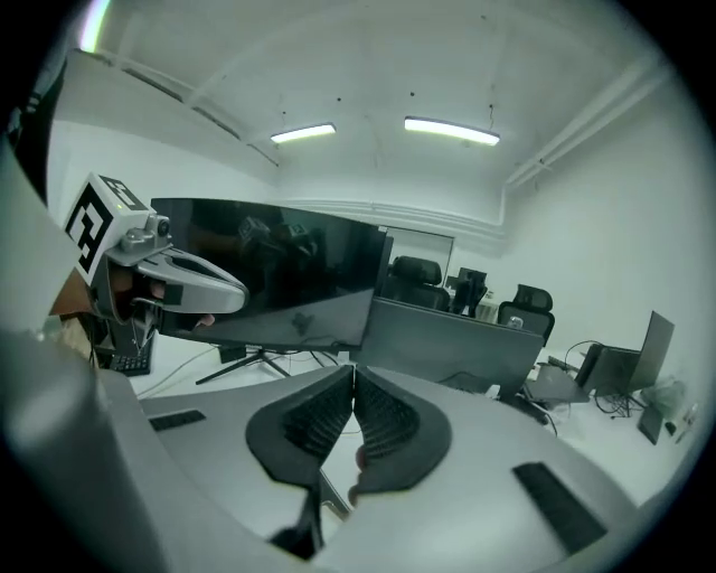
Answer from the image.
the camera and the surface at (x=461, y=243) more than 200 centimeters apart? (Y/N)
Y.
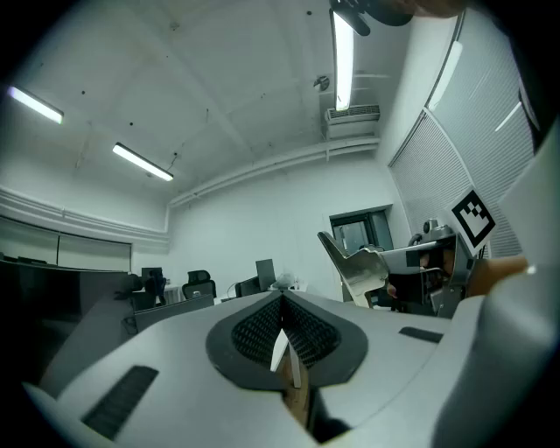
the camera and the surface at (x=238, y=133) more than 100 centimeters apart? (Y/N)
Y.
